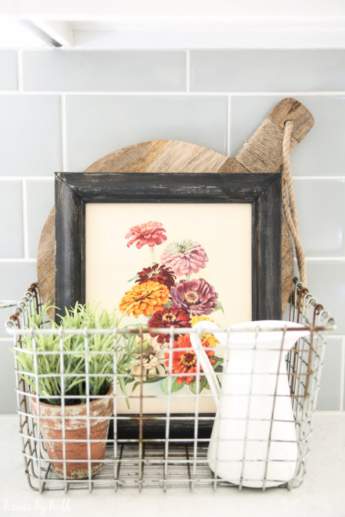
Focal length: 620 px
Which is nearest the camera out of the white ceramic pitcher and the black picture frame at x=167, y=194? white ceramic pitcher
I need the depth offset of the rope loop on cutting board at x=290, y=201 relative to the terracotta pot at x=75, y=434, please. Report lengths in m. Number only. 0.159
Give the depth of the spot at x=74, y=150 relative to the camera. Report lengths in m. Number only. 0.850
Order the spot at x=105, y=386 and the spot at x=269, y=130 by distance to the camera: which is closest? spot at x=105, y=386
